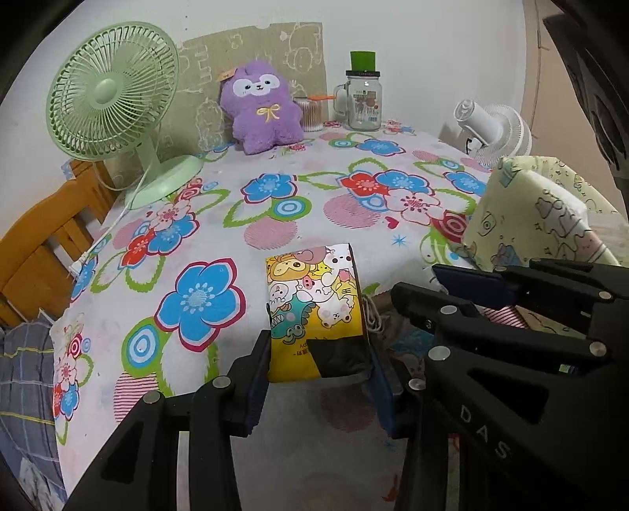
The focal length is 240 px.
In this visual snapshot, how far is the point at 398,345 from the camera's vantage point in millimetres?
149

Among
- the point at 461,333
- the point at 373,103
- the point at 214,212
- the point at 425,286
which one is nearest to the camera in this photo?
the point at 461,333

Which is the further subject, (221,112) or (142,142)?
(221,112)

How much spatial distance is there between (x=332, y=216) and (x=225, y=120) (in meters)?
0.412

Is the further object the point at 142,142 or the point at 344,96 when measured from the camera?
the point at 344,96

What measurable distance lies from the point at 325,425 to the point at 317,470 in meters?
0.029

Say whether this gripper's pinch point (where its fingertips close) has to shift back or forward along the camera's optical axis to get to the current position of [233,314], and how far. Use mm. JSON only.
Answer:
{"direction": "forward", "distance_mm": 45}

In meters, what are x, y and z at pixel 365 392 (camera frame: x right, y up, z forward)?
(0.029, -0.071, 0.131)

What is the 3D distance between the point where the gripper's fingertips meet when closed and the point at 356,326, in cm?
3.1

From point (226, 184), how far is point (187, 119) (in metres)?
0.270

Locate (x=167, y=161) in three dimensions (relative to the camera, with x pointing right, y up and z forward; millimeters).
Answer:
(-320, 242, 402)

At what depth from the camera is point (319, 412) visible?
12.6 centimetres

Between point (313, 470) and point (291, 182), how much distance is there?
304mm

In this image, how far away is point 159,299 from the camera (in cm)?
18.9

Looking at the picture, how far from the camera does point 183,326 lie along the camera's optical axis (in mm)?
170

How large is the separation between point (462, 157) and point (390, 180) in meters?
0.221

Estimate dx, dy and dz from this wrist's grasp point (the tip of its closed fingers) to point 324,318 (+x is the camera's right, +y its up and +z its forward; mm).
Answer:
(4, 15, -20)

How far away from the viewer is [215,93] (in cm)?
38.3

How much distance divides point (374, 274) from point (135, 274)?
0.817 feet

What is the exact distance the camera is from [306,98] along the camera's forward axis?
1.380ft

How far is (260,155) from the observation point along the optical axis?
0.388 m

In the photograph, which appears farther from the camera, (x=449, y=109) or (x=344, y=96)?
(x=449, y=109)

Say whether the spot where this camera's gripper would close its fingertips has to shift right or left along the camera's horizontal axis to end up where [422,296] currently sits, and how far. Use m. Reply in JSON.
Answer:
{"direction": "right", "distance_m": 0.050}

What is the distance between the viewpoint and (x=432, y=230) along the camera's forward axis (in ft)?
0.724

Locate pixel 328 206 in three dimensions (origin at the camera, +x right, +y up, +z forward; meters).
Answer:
(0.012, 0.075, 0.258)

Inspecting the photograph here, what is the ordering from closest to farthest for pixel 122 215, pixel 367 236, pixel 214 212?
pixel 367 236 < pixel 214 212 < pixel 122 215

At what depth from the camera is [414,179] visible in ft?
0.963
